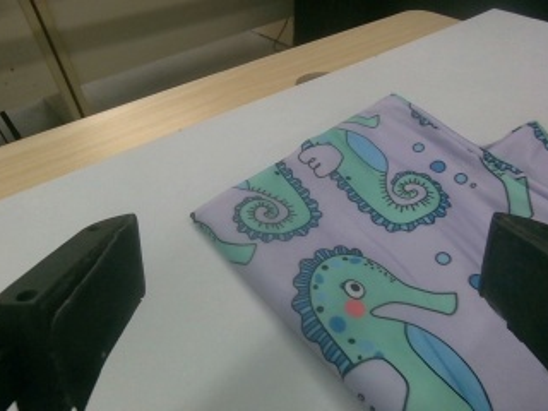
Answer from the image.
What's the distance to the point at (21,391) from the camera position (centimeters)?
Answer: 6.2 cm
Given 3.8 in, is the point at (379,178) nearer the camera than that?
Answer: No
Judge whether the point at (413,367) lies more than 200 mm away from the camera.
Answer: No
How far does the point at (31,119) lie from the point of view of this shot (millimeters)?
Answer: 1528 mm
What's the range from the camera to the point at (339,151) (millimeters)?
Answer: 211 mm
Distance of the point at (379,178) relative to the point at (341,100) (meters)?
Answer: 0.109 m
